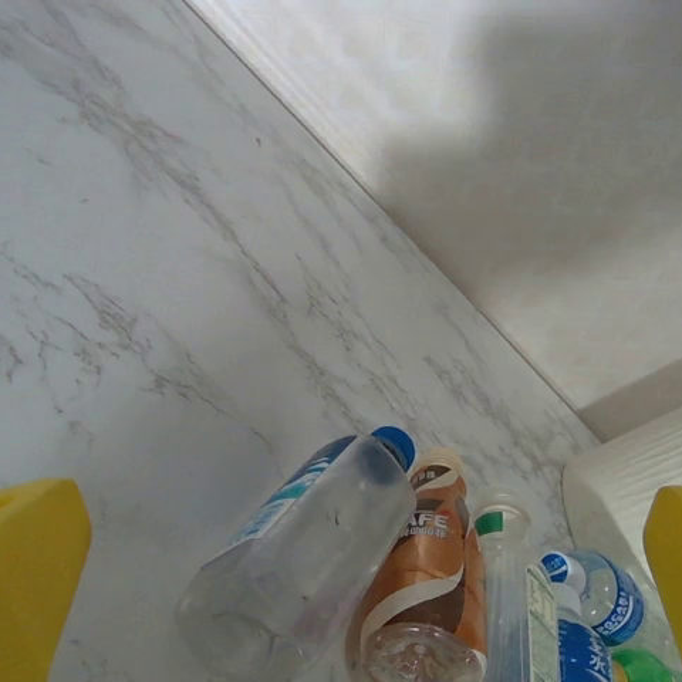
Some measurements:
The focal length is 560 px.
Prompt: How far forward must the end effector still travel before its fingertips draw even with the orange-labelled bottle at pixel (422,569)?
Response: 109 millimetres.

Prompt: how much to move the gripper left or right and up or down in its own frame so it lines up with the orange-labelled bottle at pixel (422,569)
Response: Right: 27 millimetres, down: 154 millimetres.

